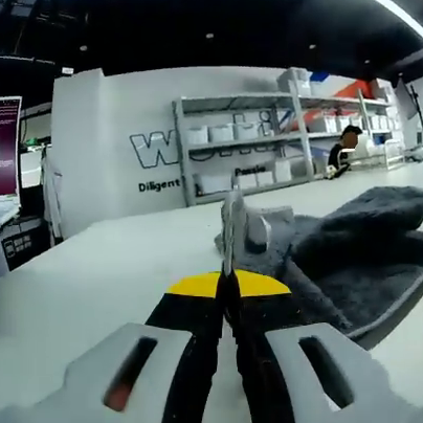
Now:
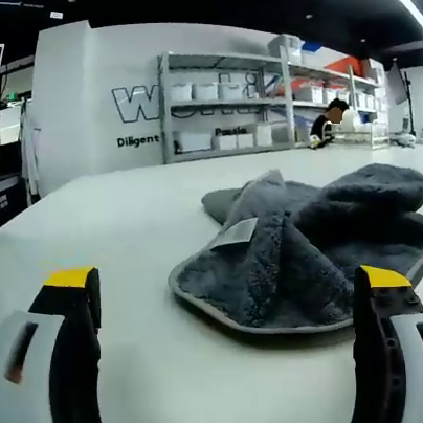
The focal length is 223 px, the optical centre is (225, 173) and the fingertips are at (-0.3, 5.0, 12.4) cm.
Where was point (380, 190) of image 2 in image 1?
[375, 214]
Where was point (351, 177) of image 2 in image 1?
[350, 205]
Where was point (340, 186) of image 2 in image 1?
[336, 217]
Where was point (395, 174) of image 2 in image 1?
[394, 194]
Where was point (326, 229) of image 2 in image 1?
[321, 259]
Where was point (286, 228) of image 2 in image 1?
[286, 261]
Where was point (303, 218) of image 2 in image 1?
[299, 251]
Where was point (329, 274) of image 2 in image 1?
[316, 301]
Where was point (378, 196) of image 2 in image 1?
[372, 220]
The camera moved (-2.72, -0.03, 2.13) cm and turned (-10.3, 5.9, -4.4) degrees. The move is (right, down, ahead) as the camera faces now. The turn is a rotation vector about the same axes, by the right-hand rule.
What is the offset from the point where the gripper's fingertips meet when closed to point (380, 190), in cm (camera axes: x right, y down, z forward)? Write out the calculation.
In image 1: (375, 214)
Lens distortion: too large to triangulate
Depth by eye ≈ 18.5 cm
Right of the camera ≈ 15.7 cm
Down from the camera ≈ 1.7 cm
Offset = (right, down, depth) - fingertips = (15.7, 1.7, 18.5) - (-0.3, 5.0, 12.4) = (16.0, -3.3, 6.1) cm
Between the fingers? no
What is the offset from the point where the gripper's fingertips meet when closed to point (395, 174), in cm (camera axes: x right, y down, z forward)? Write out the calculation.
In image 1: (394, 194)
Lens distortion: too large to triangulate
Depth by eye ≈ 22.3 cm
Right of the camera ≈ 21.6 cm
Down from the camera ≈ 0.1 cm
Offset = (right, down, depth) - fingertips = (21.6, 0.1, 22.3) - (-0.3, 5.0, 12.4) = (21.9, -4.9, 9.9) cm
Between the fingers? no
